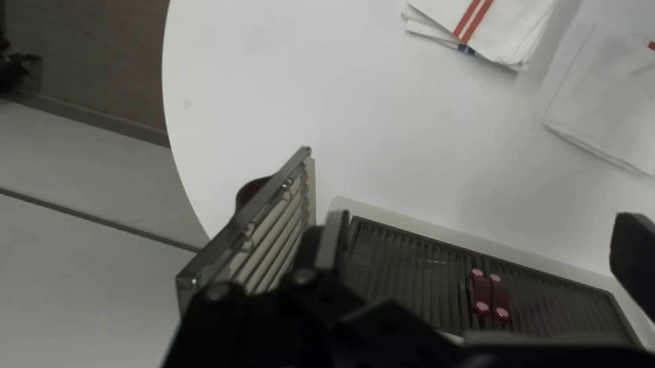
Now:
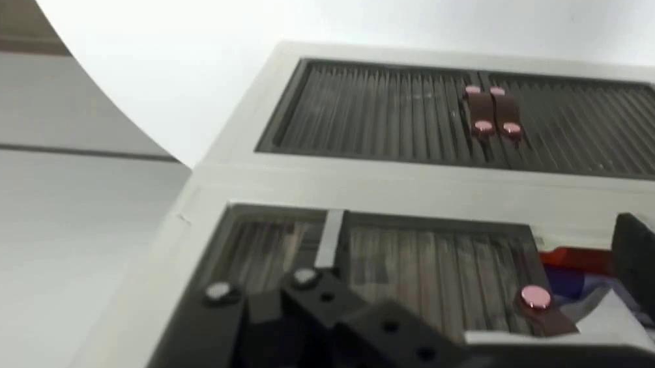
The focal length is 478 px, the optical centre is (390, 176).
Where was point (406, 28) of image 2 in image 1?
[434, 208]
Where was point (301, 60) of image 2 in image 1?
[354, 217]
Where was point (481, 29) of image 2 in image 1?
[490, 222]
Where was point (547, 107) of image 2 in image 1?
[530, 297]
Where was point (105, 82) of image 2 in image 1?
[192, 193]
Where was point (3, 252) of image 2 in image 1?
[51, 309]
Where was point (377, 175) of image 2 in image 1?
hidden
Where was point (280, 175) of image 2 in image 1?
hidden
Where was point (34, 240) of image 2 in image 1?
[77, 303]
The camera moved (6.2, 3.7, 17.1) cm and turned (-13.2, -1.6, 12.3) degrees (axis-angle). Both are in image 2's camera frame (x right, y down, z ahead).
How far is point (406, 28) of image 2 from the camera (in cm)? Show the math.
In image 1: (434, 208)
Lens distortion: small
Corrected for the turn = (434, 208) rotated by (13.2, 1.6, -12.3) degrees = (442, 86)
Disparity in y = 86 - 28 = 58 px
Pixels from centre = 86 - 176 = -90 px
Depth = (focal length · move down - pixels from centre · move ahead) / disparity = (478 · 3.7 - (-90) · 17.1) / 58 = (1768.6 - (-1539)) / 58 = 3307.6 / 58 = 57.0 cm
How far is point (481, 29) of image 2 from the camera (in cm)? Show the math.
In image 1: (490, 222)
Lens distortion: small
Corrected for the turn = (490, 222) rotated by (13.2, 1.6, -12.3) degrees = (501, 88)
Disparity in y = 88 - 29 = 59 px
Pixels from centre = 88 - 176 = -88 px
Depth = (focal length · move down - pixels from centre · move ahead) / disparity = (478 · 3.7 - (-88) · 17.1) / 59 = (1768.6 - (-1504.8)) / 59 = 3273.4 / 59 = 55.5 cm
